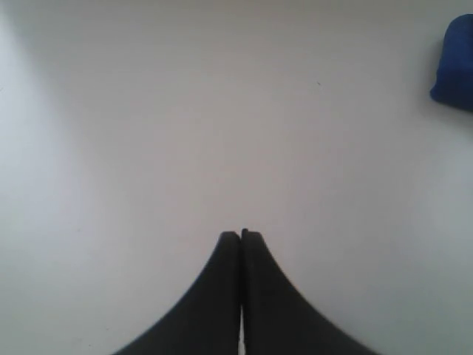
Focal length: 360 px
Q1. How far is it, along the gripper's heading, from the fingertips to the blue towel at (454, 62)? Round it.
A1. 24 centimetres.

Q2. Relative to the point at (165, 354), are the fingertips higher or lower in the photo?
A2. Higher.

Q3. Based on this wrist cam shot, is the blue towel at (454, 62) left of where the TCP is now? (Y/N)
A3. N.

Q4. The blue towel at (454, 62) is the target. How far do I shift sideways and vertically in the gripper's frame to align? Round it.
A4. Right 20 centimetres and up 4 centimetres.

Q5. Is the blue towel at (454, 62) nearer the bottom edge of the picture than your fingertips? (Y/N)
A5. N.

